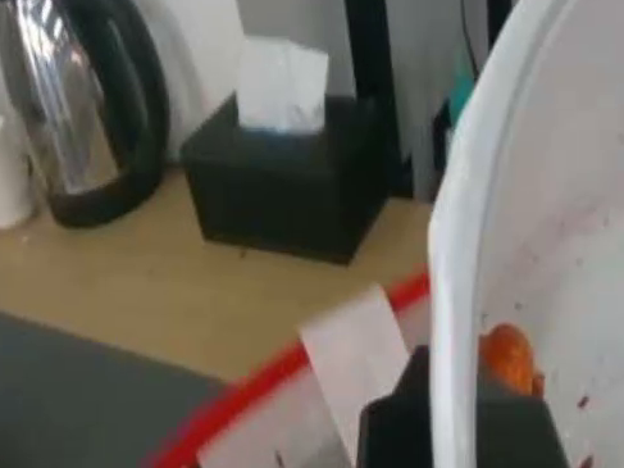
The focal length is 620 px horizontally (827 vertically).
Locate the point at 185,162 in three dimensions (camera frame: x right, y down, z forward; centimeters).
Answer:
(-13.9, -5.7, 73.3)

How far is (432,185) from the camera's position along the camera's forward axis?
1116mm

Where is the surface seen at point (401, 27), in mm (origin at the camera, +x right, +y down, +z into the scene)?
(149, -250, 1042)

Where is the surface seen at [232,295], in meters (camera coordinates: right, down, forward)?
(-0.085, 0.052, 0.696)

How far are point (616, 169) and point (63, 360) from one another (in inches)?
24.47

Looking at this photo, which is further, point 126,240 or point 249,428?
point 126,240

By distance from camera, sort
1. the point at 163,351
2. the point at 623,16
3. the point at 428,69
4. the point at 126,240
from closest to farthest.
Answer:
1. the point at 623,16
2. the point at 163,351
3. the point at 126,240
4. the point at 428,69

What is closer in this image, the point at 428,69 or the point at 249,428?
the point at 249,428

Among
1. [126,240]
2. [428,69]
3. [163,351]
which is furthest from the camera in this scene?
[428,69]

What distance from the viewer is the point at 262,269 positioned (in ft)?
2.347

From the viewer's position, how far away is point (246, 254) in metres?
0.746

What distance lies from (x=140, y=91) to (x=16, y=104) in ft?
0.504

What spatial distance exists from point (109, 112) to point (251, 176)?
0.246 meters

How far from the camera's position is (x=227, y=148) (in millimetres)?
722

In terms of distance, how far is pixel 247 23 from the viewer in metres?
0.778

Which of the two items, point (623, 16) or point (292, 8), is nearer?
point (623, 16)

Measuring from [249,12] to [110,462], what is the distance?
42.0 centimetres

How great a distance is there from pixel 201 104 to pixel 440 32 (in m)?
0.495

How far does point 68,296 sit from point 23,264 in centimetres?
10.6

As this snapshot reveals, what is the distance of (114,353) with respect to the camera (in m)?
0.667

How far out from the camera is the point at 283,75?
0.707m

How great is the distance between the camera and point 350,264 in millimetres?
688

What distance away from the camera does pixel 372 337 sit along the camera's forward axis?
0.576 ft
